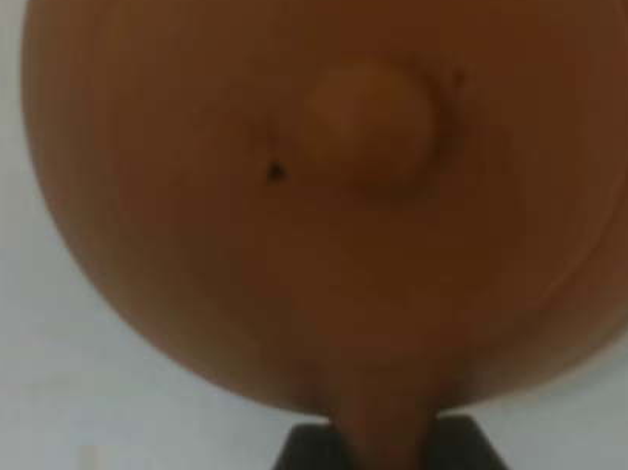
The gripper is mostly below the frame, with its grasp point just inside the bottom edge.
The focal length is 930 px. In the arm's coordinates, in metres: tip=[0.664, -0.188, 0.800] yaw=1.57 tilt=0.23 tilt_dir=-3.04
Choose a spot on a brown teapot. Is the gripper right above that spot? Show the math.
Brown teapot: at (372, 131)
Where the gripper would land: (373, 467)
Gap right in the picture ≈ 0.000 m
Gap up in the picture ≈ 0.041 m
Picture right, in the arm's axes = (cos(yaw), sin(yaw)) = (cos(1.57), sin(1.57)) = (0.001, 1.000)
Picture up, in the arm's axes = (-sin(yaw), cos(yaw)) = (-1.000, 0.001)
Move = gap right × picture right + gap up × picture up = 0.000 × (0.001, 1.000) + 0.041 × (-1.000, 0.001) = (-0.041, 0.000) m
Goal = tip + move = (0.664, -0.188) + (-0.041, 0.000) = (0.623, -0.188) m
Length of the move = √((-0.041)² + 0.000²) = 0.041 m
Lined up (within 0.02 m)? 0.041 ≥ 0.02, so no
